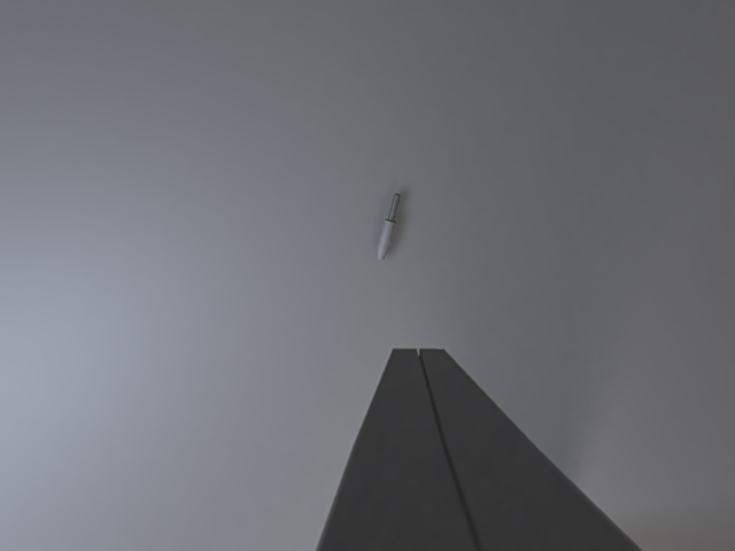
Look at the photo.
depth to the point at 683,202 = 0.282 metres
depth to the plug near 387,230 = 0.286 metres
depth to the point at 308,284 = 0.307 metres
